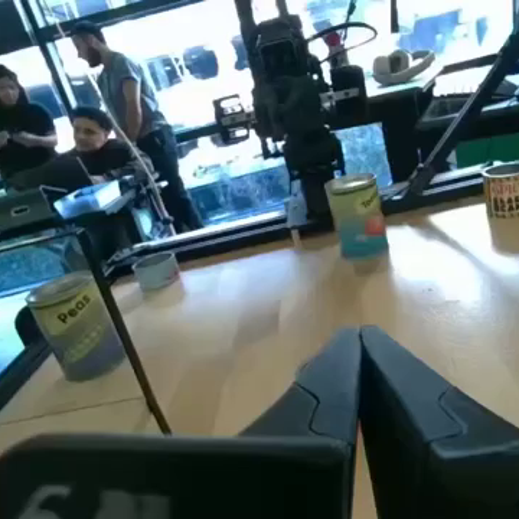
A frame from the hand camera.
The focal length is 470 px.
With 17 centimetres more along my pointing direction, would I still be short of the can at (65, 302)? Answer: yes
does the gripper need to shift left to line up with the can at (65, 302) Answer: yes
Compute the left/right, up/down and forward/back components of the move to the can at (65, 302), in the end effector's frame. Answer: left 25.3 centimetres, down 13.5 centimetres, forward 31.9 centimetres
